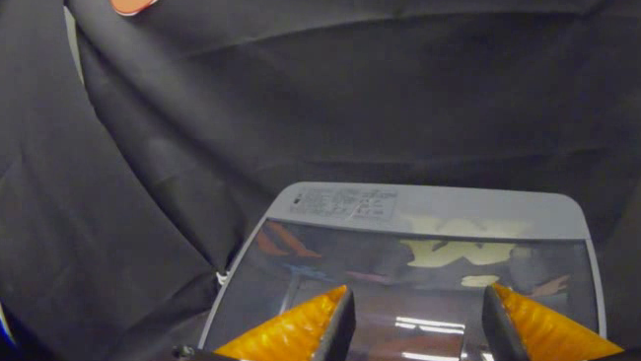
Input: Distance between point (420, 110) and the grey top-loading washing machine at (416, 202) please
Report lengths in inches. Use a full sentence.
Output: The estimated distance from the grey top-loading washing machine at (416, 202) to point (420, 110) is 11.2 inches.
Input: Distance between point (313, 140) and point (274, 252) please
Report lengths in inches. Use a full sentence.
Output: The estimated distance from point (274, 252) to point (313, 140) is 15.0 inches.
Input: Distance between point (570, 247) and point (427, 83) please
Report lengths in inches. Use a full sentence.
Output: The estimated distance from point (427, 83) to point (570, 247) is 14.9 inches.
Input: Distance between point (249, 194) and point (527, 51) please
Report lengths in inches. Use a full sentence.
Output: The estimated distance from point (527, 51) to point (249, 194) is 32.5 inches.
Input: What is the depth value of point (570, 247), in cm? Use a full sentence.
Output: The range from the camera to point (570, 247) is 22.5 centimetres.
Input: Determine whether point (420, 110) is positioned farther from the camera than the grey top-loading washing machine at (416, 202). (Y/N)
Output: Y.
